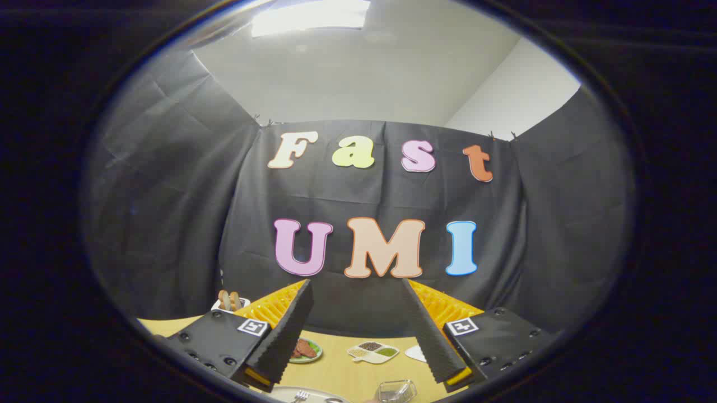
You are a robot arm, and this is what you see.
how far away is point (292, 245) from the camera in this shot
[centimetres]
Roughly 87 centimetres.
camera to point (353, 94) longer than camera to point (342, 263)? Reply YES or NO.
YES
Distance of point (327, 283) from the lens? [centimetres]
Estimated at 81 centimetres.
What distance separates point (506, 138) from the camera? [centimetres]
Point (506, 138) sits about 148 centimetres away.
